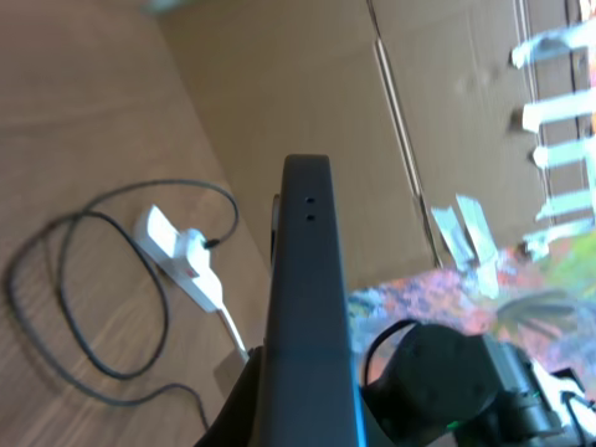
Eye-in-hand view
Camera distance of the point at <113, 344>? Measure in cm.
Around 42.2 centimetres.
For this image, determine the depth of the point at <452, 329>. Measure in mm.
Around 250 millimetres.
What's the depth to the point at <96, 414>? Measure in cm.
Around 36.9 centimetres.
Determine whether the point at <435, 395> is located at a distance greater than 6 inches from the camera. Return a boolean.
True
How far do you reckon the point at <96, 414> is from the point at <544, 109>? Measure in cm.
Around 104.1 centimetres.
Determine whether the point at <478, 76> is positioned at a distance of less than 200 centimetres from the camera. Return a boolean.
True
